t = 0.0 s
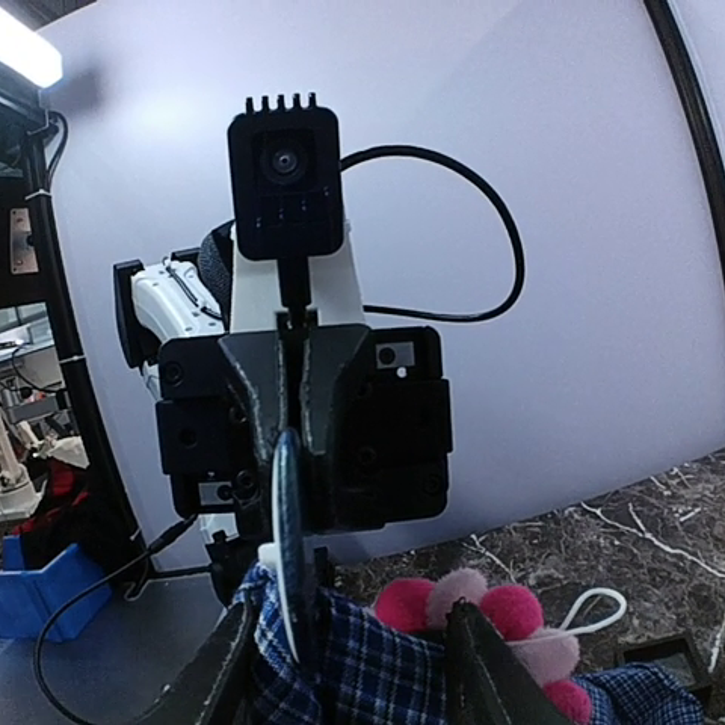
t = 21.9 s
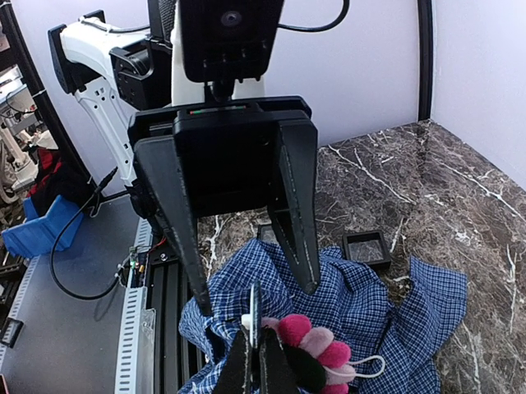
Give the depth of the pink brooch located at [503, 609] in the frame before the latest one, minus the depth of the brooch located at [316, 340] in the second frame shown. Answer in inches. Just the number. -1.0
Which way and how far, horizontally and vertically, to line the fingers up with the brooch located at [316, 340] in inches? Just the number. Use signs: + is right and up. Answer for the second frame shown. +1.3, -1.5
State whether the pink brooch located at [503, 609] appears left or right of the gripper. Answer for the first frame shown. right
